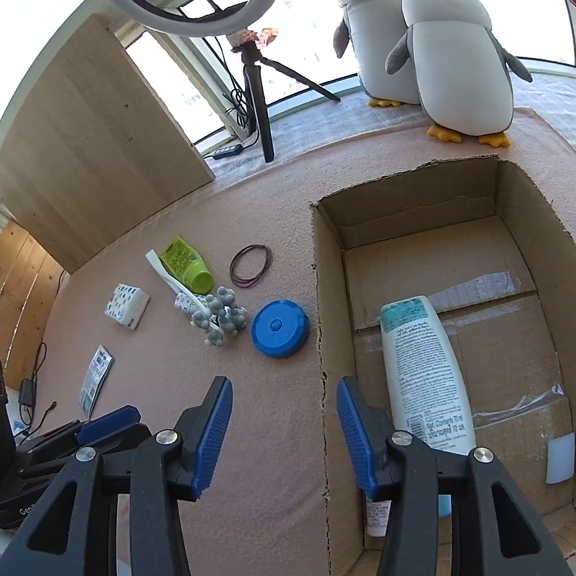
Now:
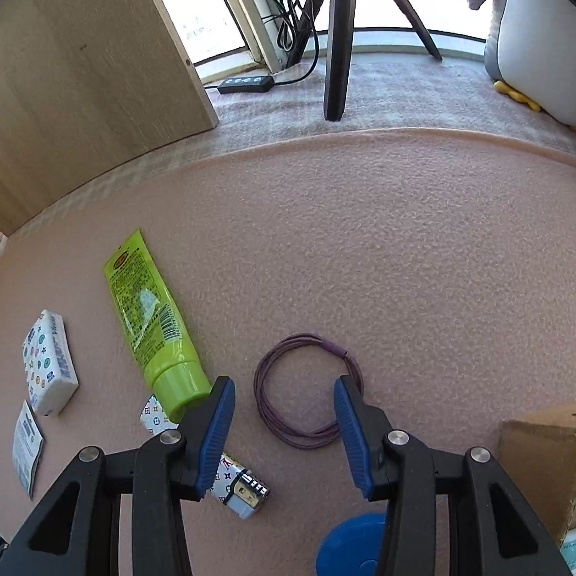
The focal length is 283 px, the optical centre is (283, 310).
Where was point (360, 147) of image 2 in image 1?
[279, 170]
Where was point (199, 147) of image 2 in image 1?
[206, 191]
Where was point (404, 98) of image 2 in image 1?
[308, 136]
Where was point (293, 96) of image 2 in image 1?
[251, 154]
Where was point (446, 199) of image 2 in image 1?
[314, 178]
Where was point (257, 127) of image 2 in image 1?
[234, 175]
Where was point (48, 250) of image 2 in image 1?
[115, 265]
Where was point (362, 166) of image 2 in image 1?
[278, 179]
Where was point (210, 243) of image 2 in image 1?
[213, 229]
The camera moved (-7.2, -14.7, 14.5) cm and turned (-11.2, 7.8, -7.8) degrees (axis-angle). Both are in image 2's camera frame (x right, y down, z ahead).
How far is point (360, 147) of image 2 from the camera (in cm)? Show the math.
In image 1: (279, 170)
Lens distortion: too large to triangulate
Depth by eye ≈ 16.4 cm
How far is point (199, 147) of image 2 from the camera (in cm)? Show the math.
In image 1: (206, 191)
Lens distortion: too large to triangulate
Depth by eye ≈ 21.7 cm
